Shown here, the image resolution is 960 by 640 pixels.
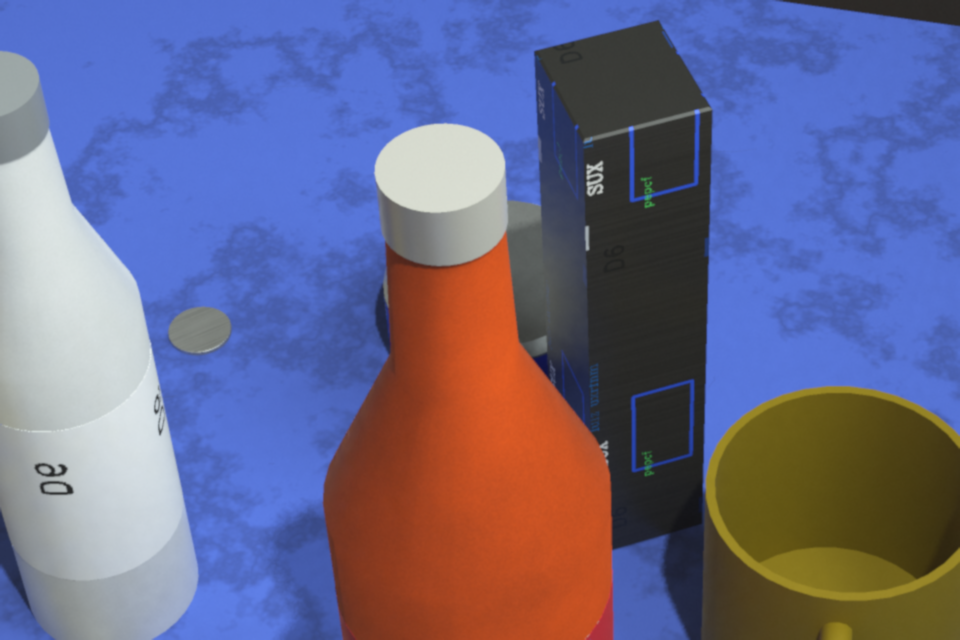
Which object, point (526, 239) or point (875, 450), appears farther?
point (526, 239)

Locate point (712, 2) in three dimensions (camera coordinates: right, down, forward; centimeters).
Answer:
(10.2, -13.9, 107.3)

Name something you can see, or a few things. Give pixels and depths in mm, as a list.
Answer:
- bottle (463, 433): 602 mm

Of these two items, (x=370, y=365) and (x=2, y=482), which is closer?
(x=2, y=482)

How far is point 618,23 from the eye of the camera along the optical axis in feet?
3.50

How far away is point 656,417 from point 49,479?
201 millimetres

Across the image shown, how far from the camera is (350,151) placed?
1018 millimetres

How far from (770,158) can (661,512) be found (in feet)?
0.67

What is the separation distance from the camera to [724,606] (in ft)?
2.56

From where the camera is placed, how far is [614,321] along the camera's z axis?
2.565 ft

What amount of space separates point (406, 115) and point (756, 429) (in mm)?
289

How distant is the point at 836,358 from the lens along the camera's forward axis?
92.4 cm

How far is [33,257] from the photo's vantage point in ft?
2.39

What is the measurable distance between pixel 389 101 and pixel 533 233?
13.8 centimetres

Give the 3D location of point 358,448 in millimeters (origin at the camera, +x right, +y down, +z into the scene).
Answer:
(-31, 33, 624)

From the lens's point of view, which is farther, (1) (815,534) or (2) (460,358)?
(1) (815,534)

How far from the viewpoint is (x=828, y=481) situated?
0.83 metres

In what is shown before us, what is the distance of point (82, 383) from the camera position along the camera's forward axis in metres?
0.75
